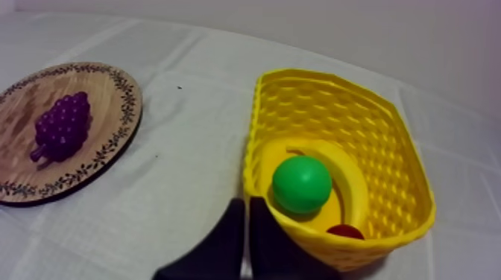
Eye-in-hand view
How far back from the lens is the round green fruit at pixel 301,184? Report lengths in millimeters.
around 285 millimeters

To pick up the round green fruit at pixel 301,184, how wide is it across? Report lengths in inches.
around 2.5 inches

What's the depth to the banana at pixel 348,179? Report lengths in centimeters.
around 33.1 centimeters

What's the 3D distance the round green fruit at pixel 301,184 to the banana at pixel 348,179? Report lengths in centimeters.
around 7.9 centimeters

